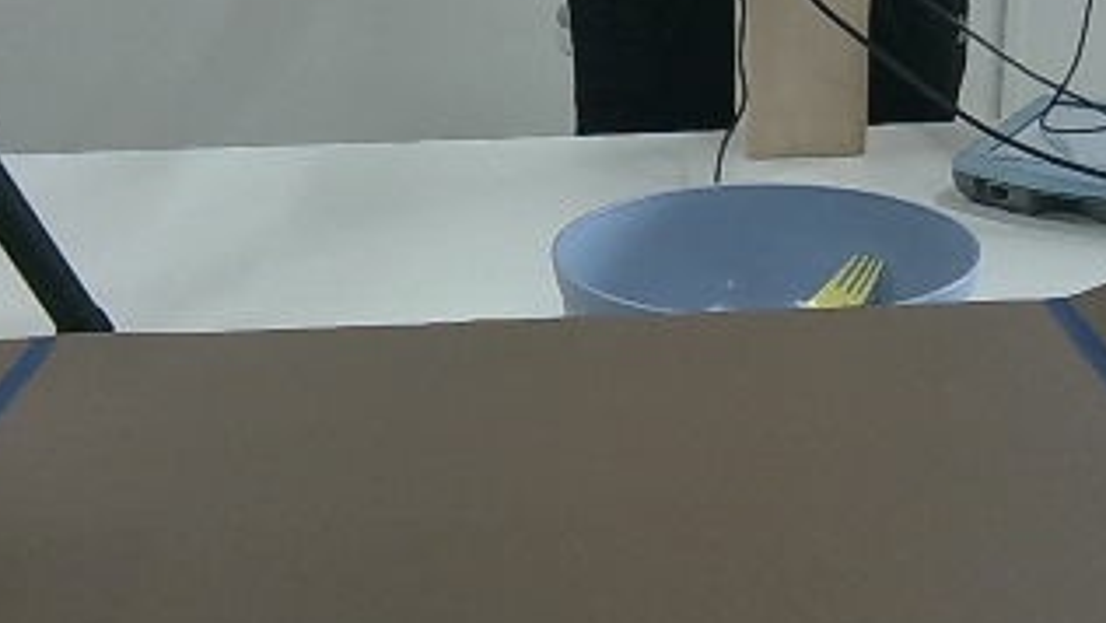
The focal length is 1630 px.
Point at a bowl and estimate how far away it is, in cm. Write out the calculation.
Location: (747, 243)
Edge pixels: (554, 256), (970, 237)
Span in the image = √((970 - 554)² + (256 - 237)²) = 416 px
True span ≈ 19.5 cm
Depth = focal length × true span / span in the image = 1630 × 19.5 / 416 = 76.4 cm
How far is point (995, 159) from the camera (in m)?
1.12
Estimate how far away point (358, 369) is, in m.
0.60
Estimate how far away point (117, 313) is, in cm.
94.9
